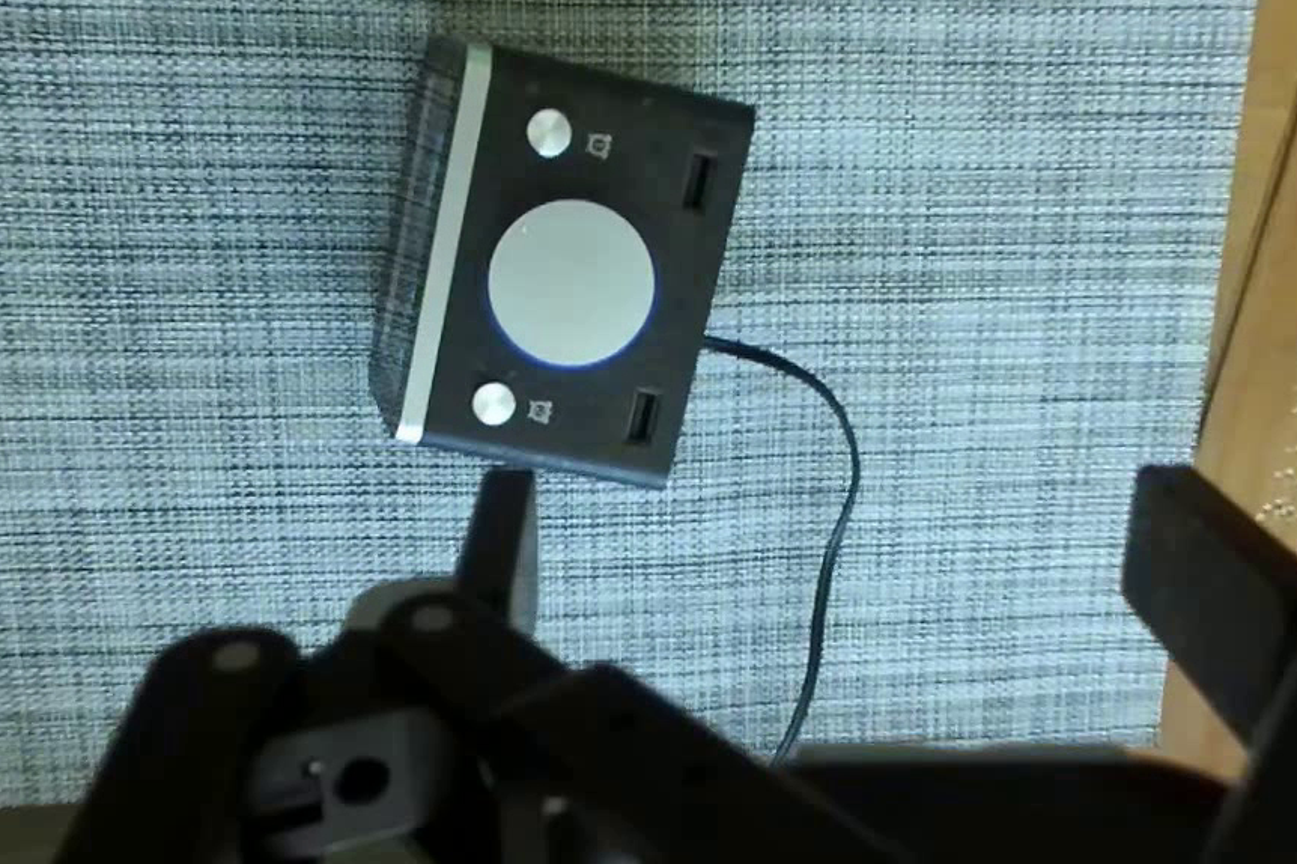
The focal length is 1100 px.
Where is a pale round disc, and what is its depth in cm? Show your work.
Pixel: (571, 283)
Edge pixels: (571, 199), (571, 368)
Size in the image = 368 - 199 = 169 px
Real size ≈ 4.0 cm
Depth = focal length * real size / size in the image = 1100 * 4.0 / 169 = 26.0 cm
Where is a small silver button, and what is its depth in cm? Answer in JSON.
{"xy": [549, 133], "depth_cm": 25.6}
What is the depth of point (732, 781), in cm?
8.3
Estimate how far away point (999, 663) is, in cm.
37.6
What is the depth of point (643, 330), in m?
0.269
